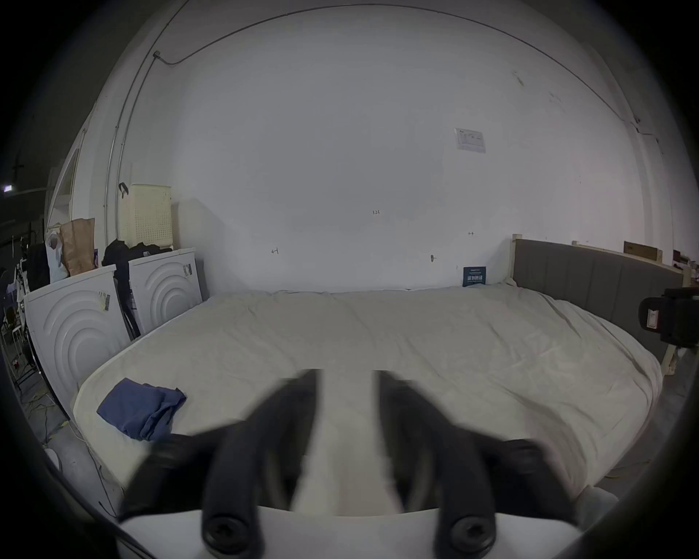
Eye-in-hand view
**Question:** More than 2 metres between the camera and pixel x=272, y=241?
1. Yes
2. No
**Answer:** 2

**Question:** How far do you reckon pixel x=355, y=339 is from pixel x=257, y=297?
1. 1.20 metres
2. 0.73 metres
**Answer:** 2

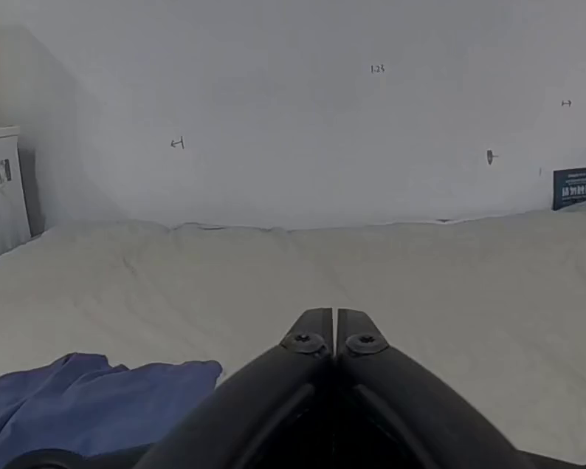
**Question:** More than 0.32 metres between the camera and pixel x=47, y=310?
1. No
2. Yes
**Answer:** 2

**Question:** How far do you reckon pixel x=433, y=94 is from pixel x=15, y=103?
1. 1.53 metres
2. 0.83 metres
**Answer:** 1

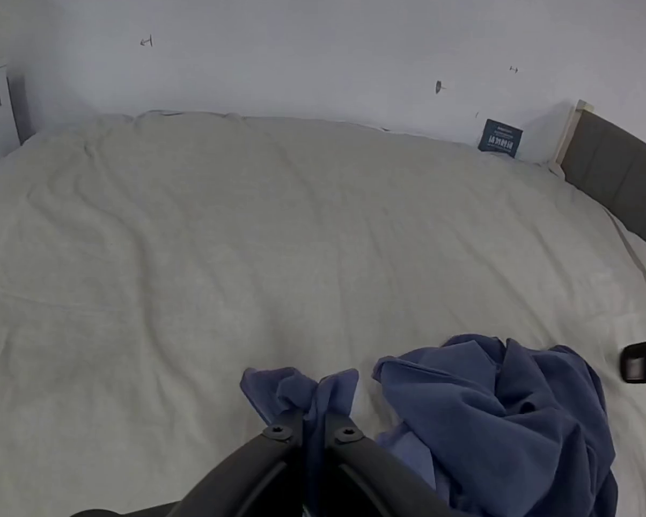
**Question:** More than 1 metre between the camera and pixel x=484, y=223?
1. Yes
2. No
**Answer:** 2

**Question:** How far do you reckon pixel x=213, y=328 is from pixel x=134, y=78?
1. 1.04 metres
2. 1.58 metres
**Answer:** 1

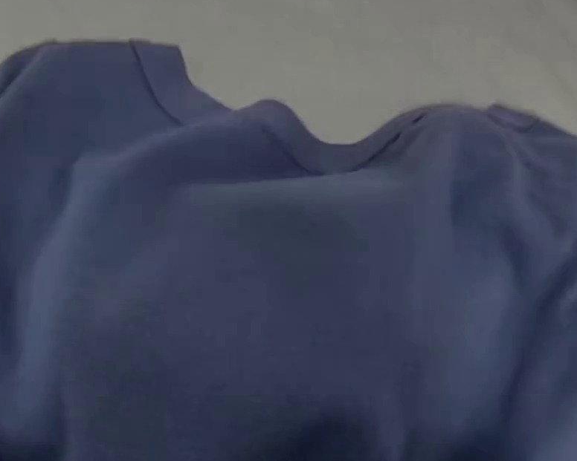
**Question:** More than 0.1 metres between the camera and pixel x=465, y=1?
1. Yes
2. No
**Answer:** 1

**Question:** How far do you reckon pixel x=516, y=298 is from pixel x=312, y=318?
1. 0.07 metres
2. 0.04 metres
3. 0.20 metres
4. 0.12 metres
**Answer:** 1

